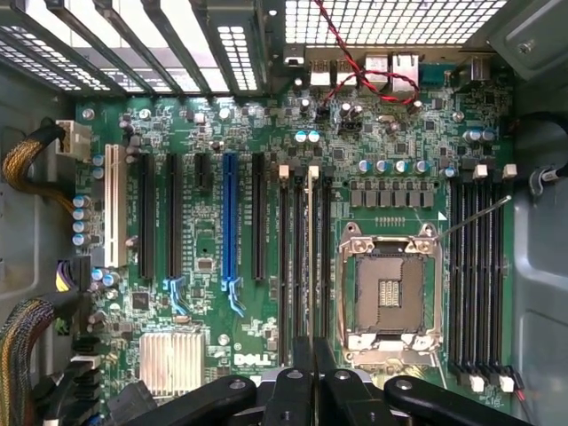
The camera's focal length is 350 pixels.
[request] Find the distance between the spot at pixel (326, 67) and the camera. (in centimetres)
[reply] Approx. 23.9 cm
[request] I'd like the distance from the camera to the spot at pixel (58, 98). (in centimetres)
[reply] Approx. 24.5 cm
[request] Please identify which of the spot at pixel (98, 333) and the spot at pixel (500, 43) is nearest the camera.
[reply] The spot at pixel (500, 43)
